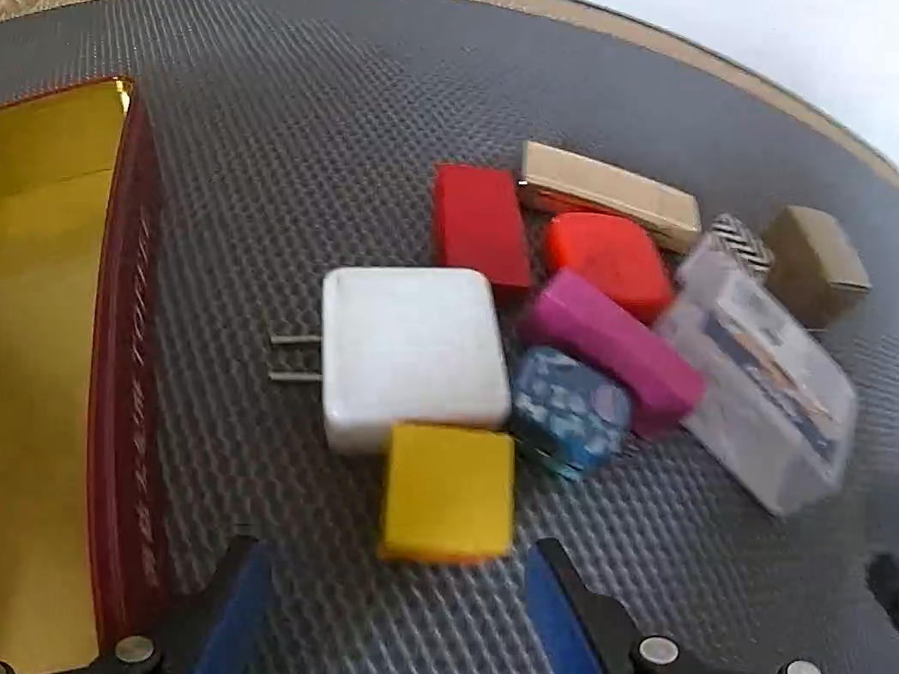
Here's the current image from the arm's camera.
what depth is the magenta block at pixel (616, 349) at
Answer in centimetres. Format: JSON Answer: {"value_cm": 15.7}
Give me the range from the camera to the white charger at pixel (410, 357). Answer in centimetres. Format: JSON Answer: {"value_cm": 14.4}
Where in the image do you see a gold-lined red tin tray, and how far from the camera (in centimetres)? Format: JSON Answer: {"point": [120, 361], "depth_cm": 13.2}
